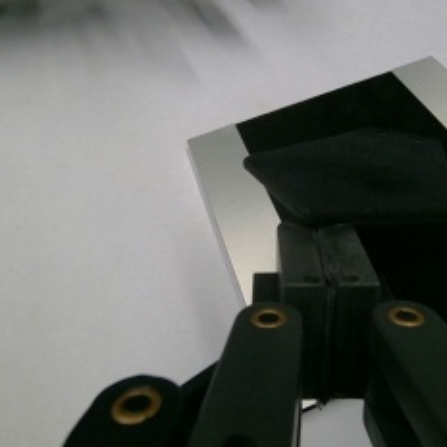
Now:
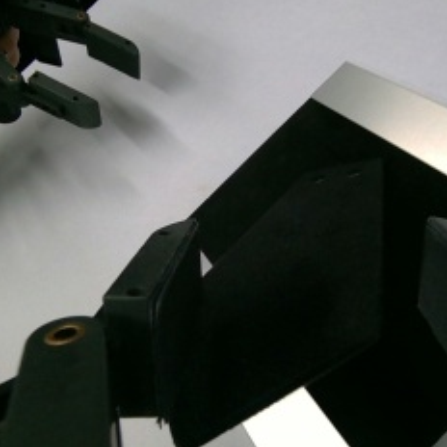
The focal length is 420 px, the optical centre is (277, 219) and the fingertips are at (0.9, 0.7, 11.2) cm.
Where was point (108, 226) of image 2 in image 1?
[158, 100]
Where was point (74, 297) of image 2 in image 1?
[98, 147]
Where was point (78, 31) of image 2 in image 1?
out of view
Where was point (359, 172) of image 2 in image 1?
[420, 141]
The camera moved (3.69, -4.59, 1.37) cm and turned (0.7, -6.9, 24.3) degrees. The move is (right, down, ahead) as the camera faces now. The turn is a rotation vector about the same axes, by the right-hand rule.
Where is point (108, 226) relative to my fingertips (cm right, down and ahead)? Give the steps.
Same point in image 1: (158, 100)
Lens distortion: small
Without the rotation = (158, 100) rotated by (-0.7, 6.9, -24.3) degrees = (174, 156)
Parallax in y = 156 - 226 = -70 px
Pixels from centre = 156 - 219 = -63 px
Depth = (focal length × move down - pixels from centre × move ahead) / parallax = (420 × (-4.59) - (-63) × 1.37) / (-70) = (-1927.8 - (-86.31)) / (-70) = -1841.49 / (-70) = 26.3 cm
Right of the camera = (x - centre x) × depth / focal length = (108 - 277) × 26.3 / 420 = -10.6 cm
Down from the camera = (y - centre y) × depth / focal length = (226 - 219) × 26.3 / 420 = 0.4 cm
Offset = (right, down, depth) - fingertips = (-10.6, 0.4, 26.3) - (0.9, 0.7, 11.2) = (-11.5, -0.3, 15.1) cm
Between the fingers? no
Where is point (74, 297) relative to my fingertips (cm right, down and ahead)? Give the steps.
Same point in image 1: (98, 147)
Lens distortion: small
Without the rotation = (98, 147) rotated by (-0.7, 6.9, -24.3) degrees = (142, 221)
Parallax in y = 221 - 297 = -76 px
Pixels from centre = 221 - 219 = 2 px
Depth = (focal length × move down - pixels from centre × move ahead) / parallax = (420 × (-4.59) - 2 × 1.37) / (-76) = (-1927.8 - 2.74) / (-76) = -1930.54 / (-76) = 25.4 cm
Right of the camera = (x - centre x) × depth / focal length = (74 - 277) × 25.4 / 420 = -12.3 cm
Down from the camera = (y - centre y) × depth / focal length = (297 - 219) × 25.4 / 420 = 4.7 cm
Offset = (right, down, depth) - fingertips = (-12.3, 4.7, 25.4) - (0.9, 0.7, 11.2) = (-13.2, 4.0, 14.2) cm
Between the fingers? no
